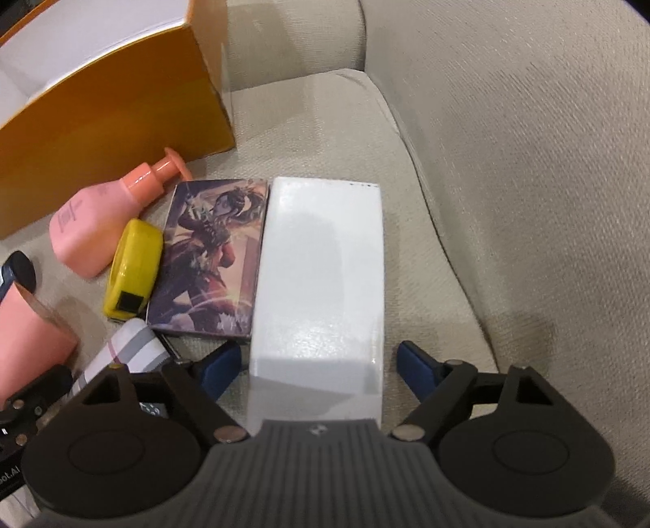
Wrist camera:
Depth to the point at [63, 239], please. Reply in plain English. Roughly 5.0 in.
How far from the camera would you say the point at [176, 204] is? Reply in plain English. Maybe 6.0 in.
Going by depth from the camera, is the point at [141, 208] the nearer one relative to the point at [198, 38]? no
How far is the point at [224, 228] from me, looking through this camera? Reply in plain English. The depth is 5.8 in.
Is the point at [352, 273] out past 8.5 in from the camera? no
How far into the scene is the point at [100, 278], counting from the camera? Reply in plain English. About 6.3 in from the camera.
